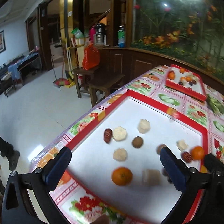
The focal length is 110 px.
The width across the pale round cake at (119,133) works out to 3.0 cm.
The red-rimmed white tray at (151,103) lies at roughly 28.5 cm from the camera.
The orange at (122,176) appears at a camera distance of 14.0 cm.
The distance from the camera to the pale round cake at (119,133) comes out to 20.7 cm.
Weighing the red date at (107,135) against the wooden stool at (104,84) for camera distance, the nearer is the red date.
